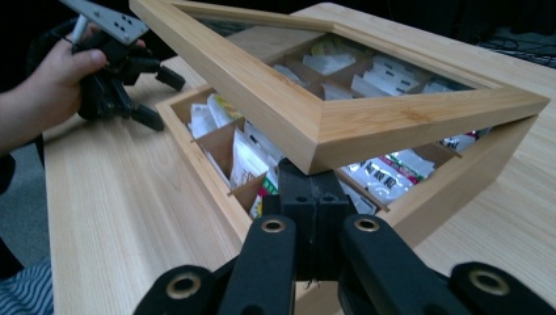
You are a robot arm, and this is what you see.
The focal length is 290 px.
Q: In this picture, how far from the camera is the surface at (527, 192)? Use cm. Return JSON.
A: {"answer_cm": 24.8}
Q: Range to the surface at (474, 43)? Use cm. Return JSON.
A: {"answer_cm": 180.7}
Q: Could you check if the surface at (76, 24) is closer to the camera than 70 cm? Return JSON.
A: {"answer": true}
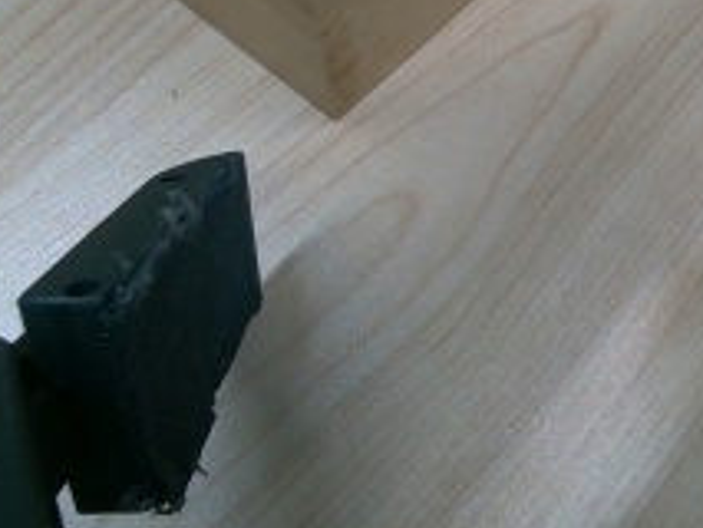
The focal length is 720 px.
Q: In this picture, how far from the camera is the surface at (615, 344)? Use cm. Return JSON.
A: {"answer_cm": 9.8}
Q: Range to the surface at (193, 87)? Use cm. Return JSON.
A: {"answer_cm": 12.1}
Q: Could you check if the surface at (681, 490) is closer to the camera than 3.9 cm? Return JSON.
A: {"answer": false}
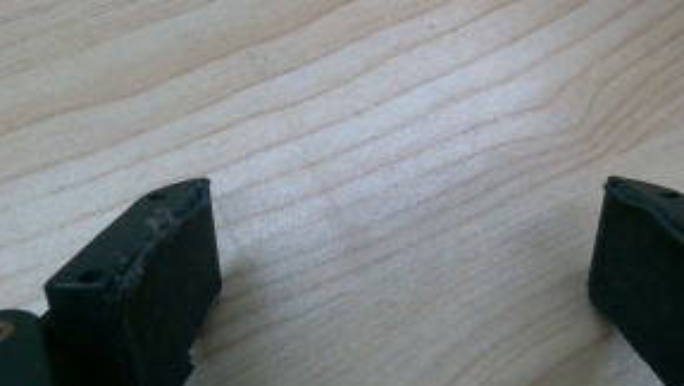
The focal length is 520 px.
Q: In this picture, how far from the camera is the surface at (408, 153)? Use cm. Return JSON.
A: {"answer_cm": 11.5}
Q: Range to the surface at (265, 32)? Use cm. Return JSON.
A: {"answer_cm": 13.4}
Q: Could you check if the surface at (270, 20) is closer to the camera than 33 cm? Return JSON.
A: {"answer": true}
